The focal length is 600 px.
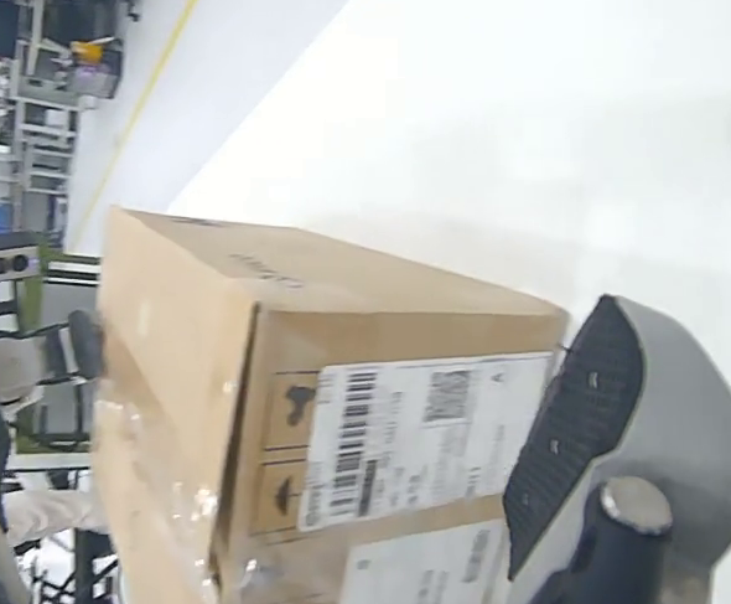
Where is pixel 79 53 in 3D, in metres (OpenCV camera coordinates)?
(-2.124, -1.841, 4.111)

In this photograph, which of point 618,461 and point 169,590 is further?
point 169,590

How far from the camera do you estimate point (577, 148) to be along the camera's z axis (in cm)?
29.9

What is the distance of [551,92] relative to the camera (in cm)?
31.3

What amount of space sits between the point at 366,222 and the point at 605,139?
0.670 ft

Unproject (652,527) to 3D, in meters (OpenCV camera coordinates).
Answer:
(0.033, 0.026, 0.072)

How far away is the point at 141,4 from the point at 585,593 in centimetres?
478.2

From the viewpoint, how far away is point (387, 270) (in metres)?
0.326

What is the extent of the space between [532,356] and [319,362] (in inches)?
4.50

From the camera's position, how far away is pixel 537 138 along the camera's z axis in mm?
320

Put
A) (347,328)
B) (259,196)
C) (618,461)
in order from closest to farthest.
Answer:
(618,461)
(347,328)
(259,196)

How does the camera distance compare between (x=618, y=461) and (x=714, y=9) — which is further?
(x=714, y=9)

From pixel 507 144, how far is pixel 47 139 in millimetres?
5838

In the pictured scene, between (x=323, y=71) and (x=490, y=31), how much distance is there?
0.206m

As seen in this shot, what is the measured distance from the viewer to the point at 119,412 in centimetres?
39.7

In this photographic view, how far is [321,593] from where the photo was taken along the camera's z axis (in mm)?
259

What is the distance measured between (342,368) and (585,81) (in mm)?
186

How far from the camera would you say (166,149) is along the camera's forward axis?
333.6cm

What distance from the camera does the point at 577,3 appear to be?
0.300 m

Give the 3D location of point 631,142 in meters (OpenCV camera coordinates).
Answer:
(0.116, -0.071, 0.275)

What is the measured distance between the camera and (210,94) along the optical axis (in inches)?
109.19

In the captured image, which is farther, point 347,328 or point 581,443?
point 347,328

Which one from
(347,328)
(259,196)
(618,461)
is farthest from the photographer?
(259,196)
